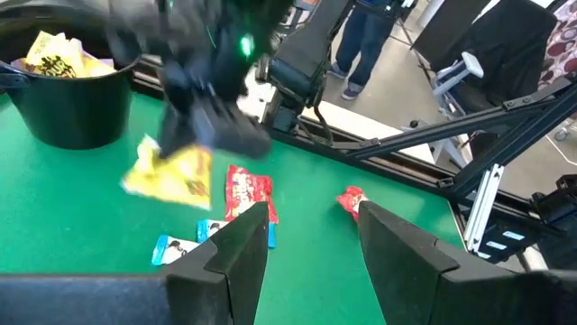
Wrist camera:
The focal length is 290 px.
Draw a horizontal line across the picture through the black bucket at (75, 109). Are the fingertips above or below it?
below
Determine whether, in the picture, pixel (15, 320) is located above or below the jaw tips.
below
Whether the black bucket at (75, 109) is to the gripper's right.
no
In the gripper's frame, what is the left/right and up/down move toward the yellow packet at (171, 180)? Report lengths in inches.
4.8 inches left / 2.0 inches down
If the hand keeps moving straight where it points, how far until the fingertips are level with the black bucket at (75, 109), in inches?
8.4 inches
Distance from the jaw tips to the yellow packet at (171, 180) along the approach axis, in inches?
6.1 inches
